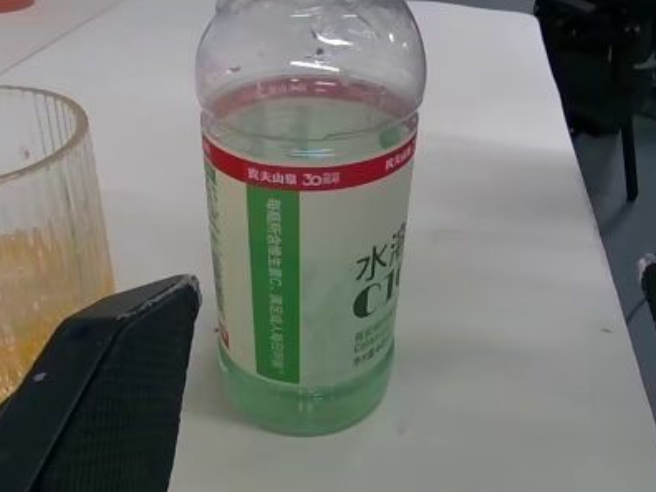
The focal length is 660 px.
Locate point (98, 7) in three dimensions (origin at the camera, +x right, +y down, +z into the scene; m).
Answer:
(-0.204, -0.213, 0.584)

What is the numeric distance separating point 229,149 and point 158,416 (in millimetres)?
100

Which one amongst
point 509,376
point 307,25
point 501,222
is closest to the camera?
point 307,25

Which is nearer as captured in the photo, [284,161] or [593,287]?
[284,161]

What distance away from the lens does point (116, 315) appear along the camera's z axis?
0.254ft

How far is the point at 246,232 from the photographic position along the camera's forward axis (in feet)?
0.599

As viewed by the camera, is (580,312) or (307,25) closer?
(307,25)

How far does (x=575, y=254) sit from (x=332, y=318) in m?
0.169

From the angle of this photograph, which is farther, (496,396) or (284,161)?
(496,396)

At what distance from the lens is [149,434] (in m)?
0.080

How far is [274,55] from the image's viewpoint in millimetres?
158

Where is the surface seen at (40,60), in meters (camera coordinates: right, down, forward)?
(-0.207, -0.134, 0.476)

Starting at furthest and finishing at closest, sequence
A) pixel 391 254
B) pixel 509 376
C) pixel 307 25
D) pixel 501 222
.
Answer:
pixel 501 222 → pixel 509 376 → pixel 391 254 → pixel 307 25

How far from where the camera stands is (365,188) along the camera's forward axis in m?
0.174

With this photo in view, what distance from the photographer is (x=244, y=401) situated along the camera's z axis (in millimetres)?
222

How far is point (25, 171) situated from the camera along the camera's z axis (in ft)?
0.574

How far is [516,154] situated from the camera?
39.7cm

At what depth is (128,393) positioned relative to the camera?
0.244 ft

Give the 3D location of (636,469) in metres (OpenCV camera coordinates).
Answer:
(0.103, 0.075, 0.213)

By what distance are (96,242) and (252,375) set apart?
0.065 metres

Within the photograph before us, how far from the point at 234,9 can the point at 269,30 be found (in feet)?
0.038

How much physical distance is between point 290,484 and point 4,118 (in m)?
0.151

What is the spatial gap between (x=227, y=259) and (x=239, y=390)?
5.2cm
